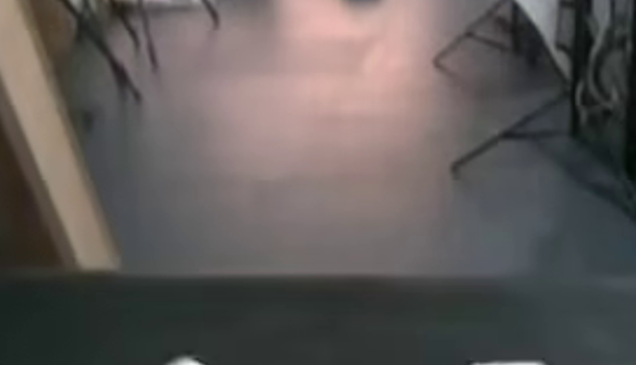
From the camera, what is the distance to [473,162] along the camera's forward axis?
7.792 ft

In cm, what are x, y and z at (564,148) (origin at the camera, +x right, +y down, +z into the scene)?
(77.6, -10.8, 235.1)

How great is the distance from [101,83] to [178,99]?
0.473m

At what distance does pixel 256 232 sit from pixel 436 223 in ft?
1.652

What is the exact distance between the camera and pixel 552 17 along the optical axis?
9.491 ft

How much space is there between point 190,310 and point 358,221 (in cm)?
178.1

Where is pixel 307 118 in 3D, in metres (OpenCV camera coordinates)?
(-0.028, -0.234, 2.923)

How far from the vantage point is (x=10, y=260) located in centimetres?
114.7

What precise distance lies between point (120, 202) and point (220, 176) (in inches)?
12.41

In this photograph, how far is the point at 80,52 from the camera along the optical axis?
13.010 feet

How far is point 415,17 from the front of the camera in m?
3.966

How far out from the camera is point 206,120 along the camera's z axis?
3021 millimetres

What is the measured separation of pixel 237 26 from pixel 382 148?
184.0cm

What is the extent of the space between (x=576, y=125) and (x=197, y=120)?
58.89 inches

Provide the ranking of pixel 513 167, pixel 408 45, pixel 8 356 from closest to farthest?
1. pixel 8 356
2. pixel 513 167
3. pixel 408 45

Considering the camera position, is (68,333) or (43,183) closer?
(68,333)

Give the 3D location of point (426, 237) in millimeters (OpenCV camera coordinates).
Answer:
(292, 146, 2025)

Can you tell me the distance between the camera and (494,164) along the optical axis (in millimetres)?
2332

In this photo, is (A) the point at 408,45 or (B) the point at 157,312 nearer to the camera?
(B) the point at 157,312

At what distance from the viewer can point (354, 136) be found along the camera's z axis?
2.706 m

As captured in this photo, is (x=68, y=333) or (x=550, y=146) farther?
(x=550, y=146)

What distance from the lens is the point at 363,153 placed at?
2.572 metres

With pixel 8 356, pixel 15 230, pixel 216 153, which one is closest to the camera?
pixel 8 356
